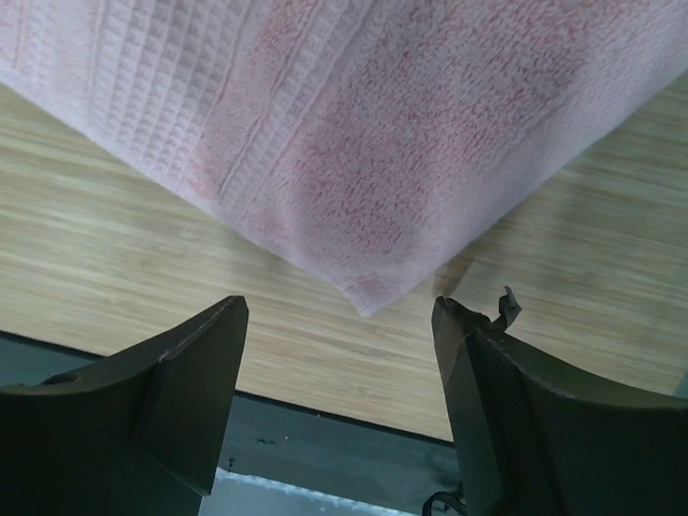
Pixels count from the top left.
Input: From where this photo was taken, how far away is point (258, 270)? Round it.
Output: The camera is 16 cm from point (258, 270).
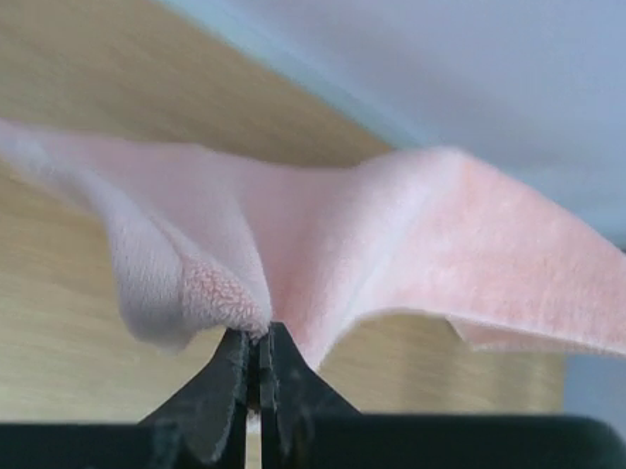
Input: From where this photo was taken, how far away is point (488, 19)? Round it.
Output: The camera is 50 cm from point (488, 19).
